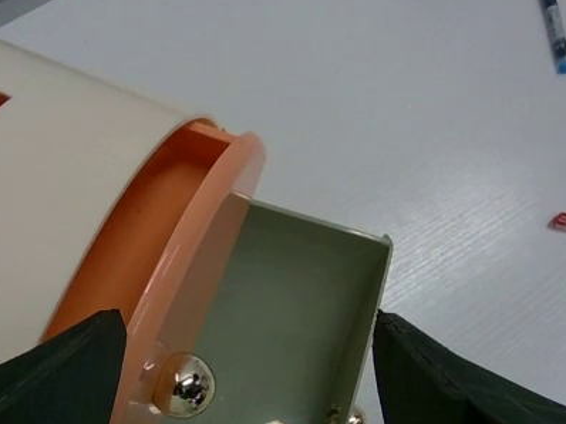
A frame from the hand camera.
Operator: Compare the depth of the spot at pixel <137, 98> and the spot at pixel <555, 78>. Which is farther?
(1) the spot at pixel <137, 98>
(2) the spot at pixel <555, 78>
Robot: (2)
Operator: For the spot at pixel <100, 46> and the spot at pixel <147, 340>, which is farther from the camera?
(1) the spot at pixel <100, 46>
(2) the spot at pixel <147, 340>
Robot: (1)
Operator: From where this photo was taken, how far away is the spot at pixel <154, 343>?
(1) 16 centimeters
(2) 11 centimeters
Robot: (1)
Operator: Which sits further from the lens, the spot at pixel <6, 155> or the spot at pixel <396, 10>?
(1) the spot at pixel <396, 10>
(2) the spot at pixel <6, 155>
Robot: (1)
